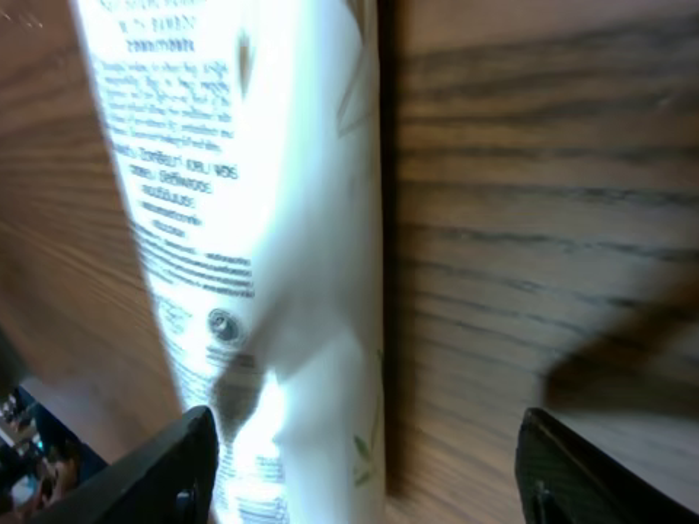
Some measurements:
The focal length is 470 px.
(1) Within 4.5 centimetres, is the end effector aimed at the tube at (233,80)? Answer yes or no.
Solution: no
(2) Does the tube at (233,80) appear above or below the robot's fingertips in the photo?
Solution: Above.
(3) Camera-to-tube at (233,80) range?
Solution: About 6.8 centimetres.
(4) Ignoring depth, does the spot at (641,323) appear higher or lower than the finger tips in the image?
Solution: Higher.
